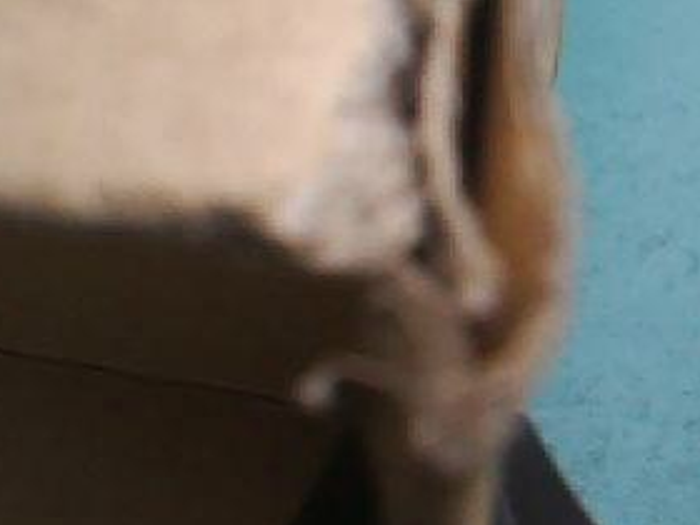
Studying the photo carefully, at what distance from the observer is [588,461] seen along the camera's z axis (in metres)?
0.252

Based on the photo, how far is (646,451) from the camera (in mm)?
253

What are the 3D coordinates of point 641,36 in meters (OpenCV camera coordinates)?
(0.074, -0.057, 0.307)

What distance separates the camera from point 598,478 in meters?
0.250

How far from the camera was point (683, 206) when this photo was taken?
0.924 feet

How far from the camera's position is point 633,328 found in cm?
26.7

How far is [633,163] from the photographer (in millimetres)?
288

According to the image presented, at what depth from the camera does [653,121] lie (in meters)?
0.294

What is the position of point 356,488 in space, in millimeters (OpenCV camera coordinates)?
(1, 18, 103)

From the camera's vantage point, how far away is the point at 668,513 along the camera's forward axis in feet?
0.808

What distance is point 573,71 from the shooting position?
0.303 metres
